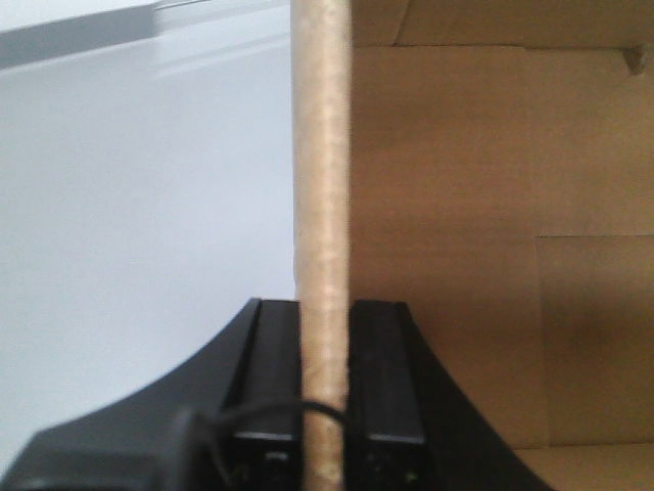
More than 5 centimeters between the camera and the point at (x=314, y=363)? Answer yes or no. Yes.
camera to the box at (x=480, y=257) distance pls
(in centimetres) 32.6 centimeters.
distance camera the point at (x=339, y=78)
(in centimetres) 9.8 centimeters.
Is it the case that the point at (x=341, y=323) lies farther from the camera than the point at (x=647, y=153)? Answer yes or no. No.
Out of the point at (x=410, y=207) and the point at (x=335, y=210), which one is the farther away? The point at (x=410, y=207).
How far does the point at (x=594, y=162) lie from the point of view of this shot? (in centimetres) 34.2 centimeters.
